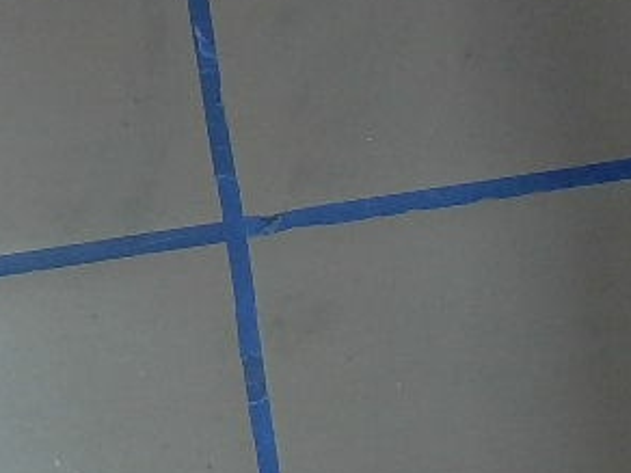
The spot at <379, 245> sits 0.495 m from the camera.
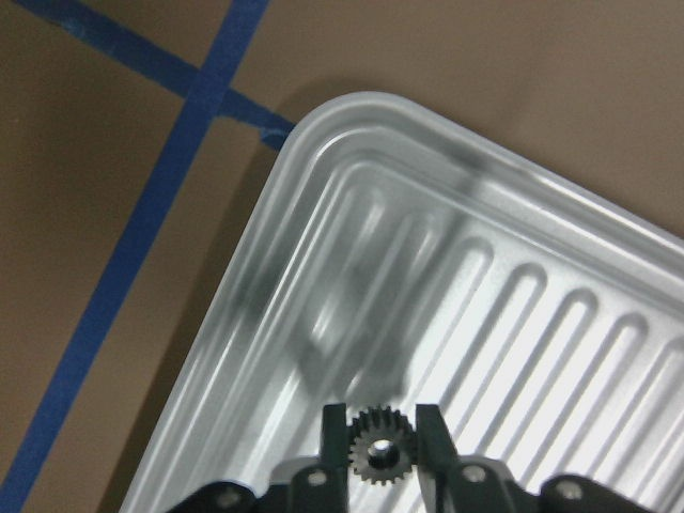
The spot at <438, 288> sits 0.165 m from the camera.
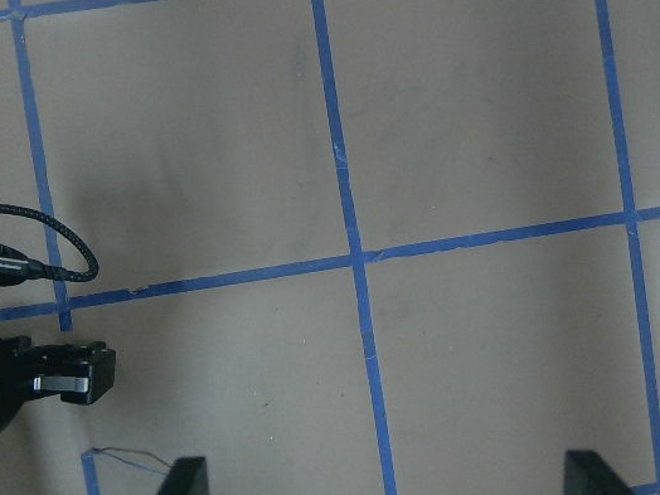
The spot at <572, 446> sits 0.503 m from the camera.
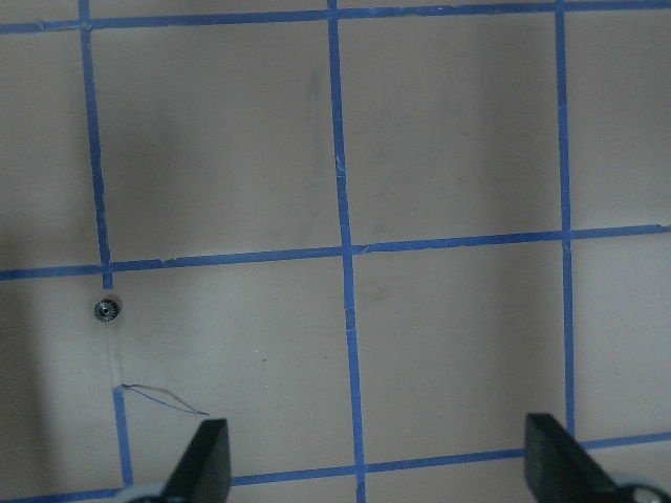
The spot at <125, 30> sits 0.477 m from the camera.
